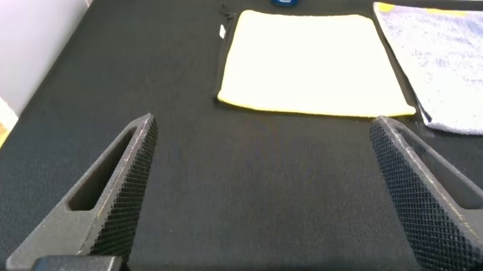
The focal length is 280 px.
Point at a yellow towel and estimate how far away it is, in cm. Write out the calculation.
Pixel: (312, 60)
Edge pixels: (226, 60), (391, 67)
Apparent span = √((391 - 226)² + (67 - 60)²) = 165 px
Real span ≈ 29.6 cm
Distance from the camera = focal length × real span / apparent span = 280 × 29.6 / 165 = 50.2 cm
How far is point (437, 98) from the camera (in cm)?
44.9
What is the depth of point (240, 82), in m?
0.462
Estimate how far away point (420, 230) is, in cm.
8.8
